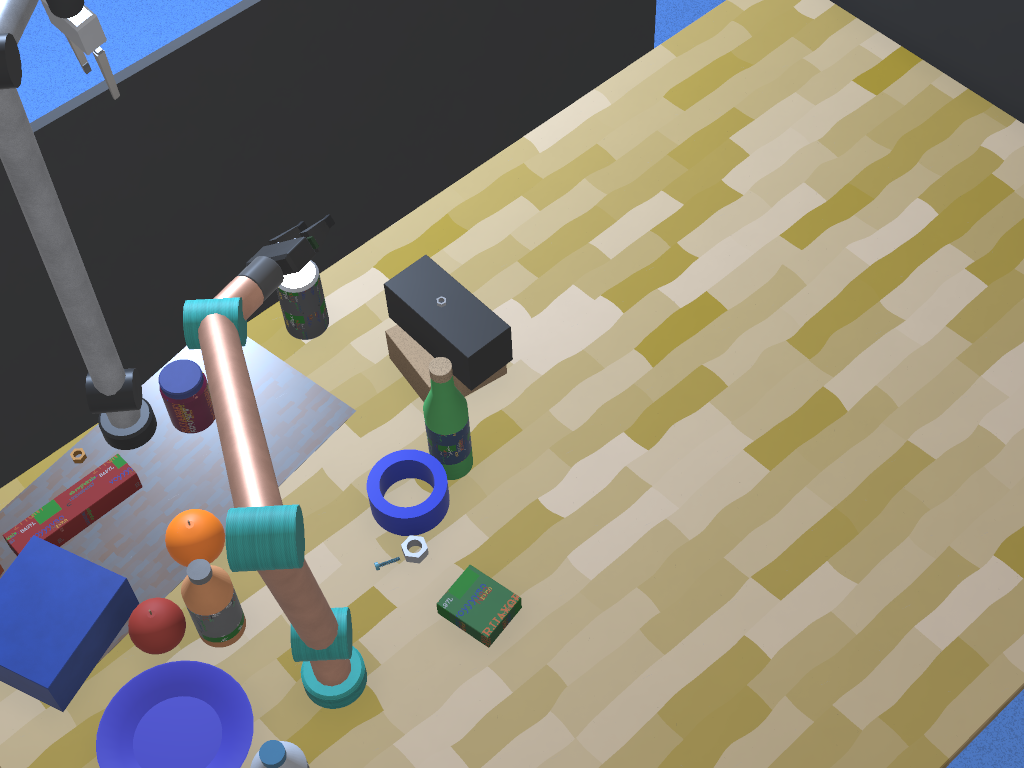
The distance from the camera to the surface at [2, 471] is 2.64 m.
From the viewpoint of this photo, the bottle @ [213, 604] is 1.94 m away.
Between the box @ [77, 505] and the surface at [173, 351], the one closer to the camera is the box @ [77, 505].
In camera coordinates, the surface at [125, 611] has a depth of 2.04 m.
